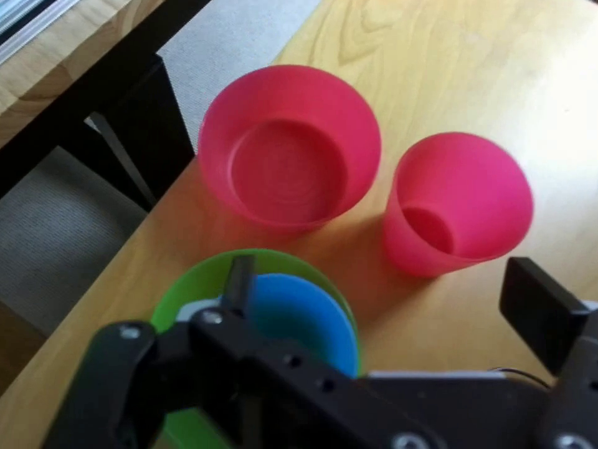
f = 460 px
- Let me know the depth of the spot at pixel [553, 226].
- Maybe 33.3 cm.
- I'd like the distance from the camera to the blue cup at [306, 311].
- I'd estimate 22.9 cm.
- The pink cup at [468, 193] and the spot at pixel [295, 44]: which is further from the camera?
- the spot at pixel [295, 44]
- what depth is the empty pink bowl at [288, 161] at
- Roughly 33.8 cm from the viewpoint.
